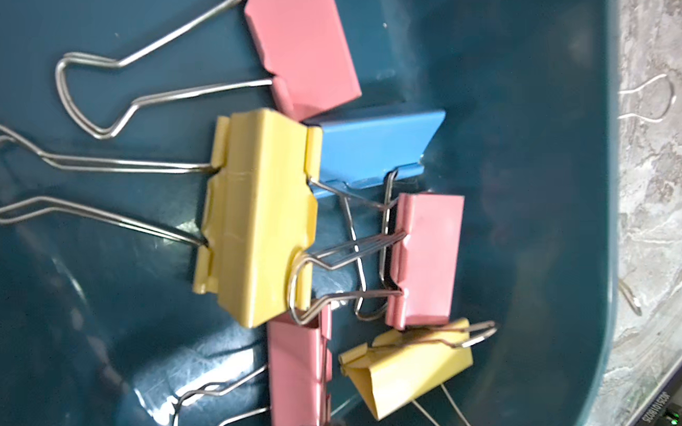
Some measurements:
Depth to the pink clip near 296,380, please. Approximately 112 mm
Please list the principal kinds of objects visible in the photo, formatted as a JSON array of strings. ["pink binder clips", "yellow binder clips", "blue binder clip", "dark teal container", "marbled surface"]
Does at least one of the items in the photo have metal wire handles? Yes, it does.
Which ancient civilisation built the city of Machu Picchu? The Inca civilisation
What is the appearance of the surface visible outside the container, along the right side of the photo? Pale grey and marbled
